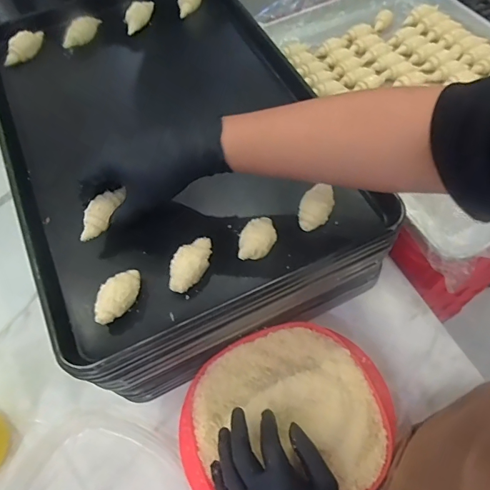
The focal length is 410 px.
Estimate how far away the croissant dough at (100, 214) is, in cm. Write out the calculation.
Edge pixels: (116, 189), (84, 242)
Actual size ≈ 6.8 cm
Apparent size = √((116 - 84)² + (242 - 189)²) = 62 px
Depth = focal length · actual size / apparent size = 410 · 6.8 / 62 = 45.0 cm
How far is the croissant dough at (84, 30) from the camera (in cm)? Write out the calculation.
Edge pixels: (62, 47), (100, 20)
Actual size ≈ 7.4 cm
Apparent size = √((100 - 62)² + (47 - 20)²) = 47 px
Depth = focal length · actual size / apparent size = 410 · 7.4 / 47 = 64.6 cm
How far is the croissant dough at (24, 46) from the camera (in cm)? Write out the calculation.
Edge pixels: (7, 42), (43, 42)
Actual size ≈ 5.4 cm
Apparent size = 43 - 7 = 36 px
Depth = focal length · actual size / apparent size = 410 · 5.4 / 36 = 61.5 cm
